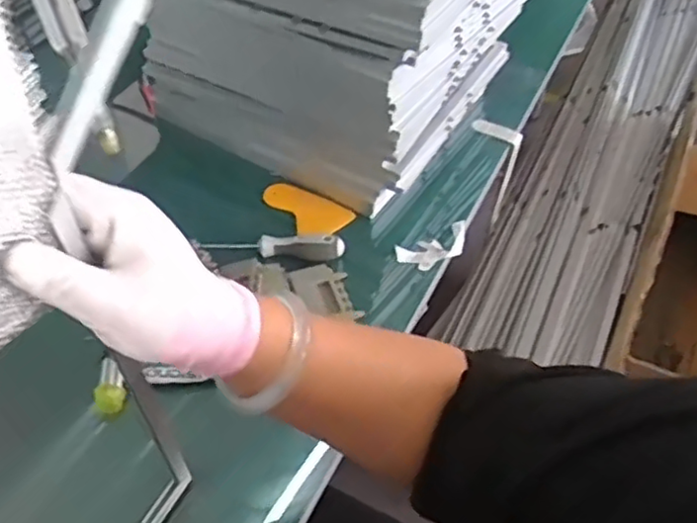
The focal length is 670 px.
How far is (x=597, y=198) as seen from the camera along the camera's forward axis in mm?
971

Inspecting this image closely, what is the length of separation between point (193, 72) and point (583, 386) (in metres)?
0.549

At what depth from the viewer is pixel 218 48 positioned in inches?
27.00

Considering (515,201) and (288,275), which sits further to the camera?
(515,201)

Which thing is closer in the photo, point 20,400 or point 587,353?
point 20,400

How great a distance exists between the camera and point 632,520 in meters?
0.276

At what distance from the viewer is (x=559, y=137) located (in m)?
1.023

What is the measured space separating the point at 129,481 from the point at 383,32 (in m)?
0.526

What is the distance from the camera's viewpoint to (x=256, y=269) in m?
0.675

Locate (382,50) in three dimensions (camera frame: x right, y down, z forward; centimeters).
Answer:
(2.8, -17.9, 56.7)

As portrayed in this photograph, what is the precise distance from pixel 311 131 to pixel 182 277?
41.4 centimetres

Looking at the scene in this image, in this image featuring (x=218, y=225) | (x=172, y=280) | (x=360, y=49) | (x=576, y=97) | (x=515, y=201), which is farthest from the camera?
(x=576, y=97)

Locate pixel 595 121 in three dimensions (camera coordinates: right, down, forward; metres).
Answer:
(0.384, -0.221, 1.090)

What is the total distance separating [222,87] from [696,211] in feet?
2.515

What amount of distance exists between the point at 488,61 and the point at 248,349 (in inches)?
23.38

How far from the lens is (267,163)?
79.4 cm

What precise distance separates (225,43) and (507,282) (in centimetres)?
51.3

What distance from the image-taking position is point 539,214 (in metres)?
0.977

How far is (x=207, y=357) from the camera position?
33.9cm

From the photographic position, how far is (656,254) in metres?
0.782

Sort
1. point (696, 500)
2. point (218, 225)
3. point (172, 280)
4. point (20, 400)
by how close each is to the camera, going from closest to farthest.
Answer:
1. point (696, 500)
2. point (172, 280)
3. point (20, 400)
4. point (218, 225)

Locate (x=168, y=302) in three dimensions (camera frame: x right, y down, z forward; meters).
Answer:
(-0.087, 0.020, 0.315)

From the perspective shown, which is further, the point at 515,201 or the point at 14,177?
the point at 515,201
